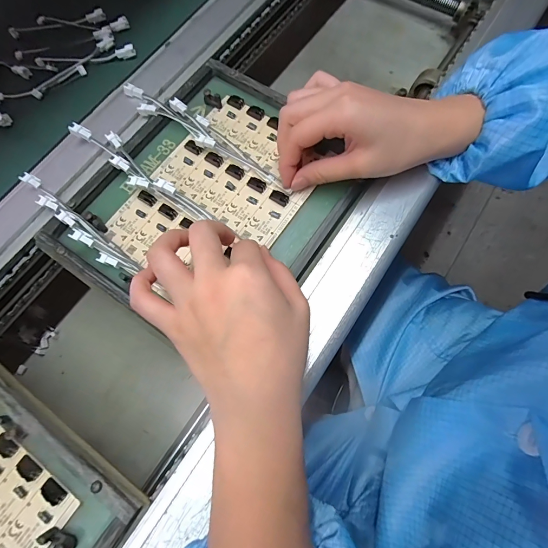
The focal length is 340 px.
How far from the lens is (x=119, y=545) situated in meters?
0.215

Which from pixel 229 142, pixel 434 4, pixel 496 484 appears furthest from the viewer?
pixel 434 4

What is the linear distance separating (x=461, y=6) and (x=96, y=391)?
2.169 feet

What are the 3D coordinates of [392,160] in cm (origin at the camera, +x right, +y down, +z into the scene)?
(9.0, -8.6, 25.5)

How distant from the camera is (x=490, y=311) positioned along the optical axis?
43.2cm

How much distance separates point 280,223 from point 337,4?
45.0cm

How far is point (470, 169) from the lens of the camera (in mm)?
262

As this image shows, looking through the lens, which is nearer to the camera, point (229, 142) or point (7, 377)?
point (7, 377)

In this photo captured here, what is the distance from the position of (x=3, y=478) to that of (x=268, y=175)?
29.8 centimetres

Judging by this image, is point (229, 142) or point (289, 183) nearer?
point (289, 183)

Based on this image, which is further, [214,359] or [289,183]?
[289,183]

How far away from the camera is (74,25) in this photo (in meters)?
0.358

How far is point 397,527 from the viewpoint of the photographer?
0.923ft

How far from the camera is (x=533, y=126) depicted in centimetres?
22.8

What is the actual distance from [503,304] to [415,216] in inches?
34.98

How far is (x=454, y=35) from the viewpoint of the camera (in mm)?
481

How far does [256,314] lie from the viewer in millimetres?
190

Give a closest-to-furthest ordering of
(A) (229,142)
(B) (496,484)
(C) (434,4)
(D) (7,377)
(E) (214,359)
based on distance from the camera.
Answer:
(E) (214,359)
(B) (496,484)
(D) (7,377)
(A) (229,142)
(C) (434,4)

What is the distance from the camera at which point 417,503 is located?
0.272m

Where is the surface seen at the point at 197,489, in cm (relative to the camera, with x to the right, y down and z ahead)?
(-4.9, 13.9, 21.7)

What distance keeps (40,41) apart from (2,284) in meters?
0.260

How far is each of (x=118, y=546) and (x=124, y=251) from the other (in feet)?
0.676

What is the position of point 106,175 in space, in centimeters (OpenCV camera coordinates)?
(-15.0, -8.8, 30.2)
